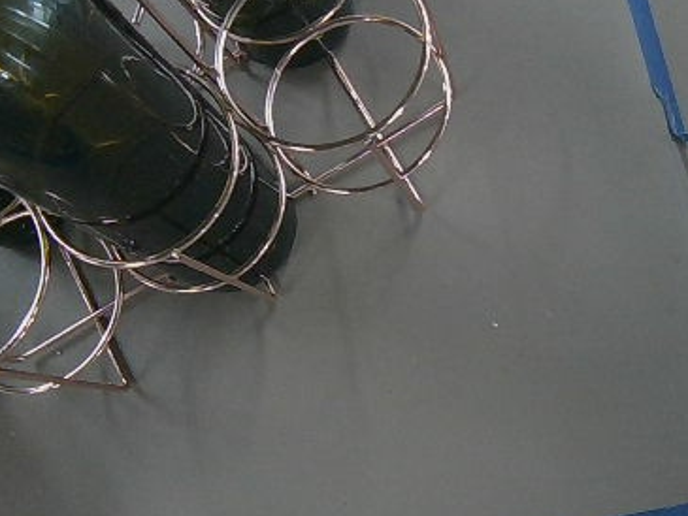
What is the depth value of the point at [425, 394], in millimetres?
422 mm
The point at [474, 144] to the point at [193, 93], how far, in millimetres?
161 mm
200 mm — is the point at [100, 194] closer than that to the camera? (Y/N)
N
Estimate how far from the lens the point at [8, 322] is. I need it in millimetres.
485 mm
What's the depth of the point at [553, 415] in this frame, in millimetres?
405 mm
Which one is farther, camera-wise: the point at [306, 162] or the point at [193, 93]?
the point at [306, 162]
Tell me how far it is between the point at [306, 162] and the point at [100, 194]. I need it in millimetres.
161 mm
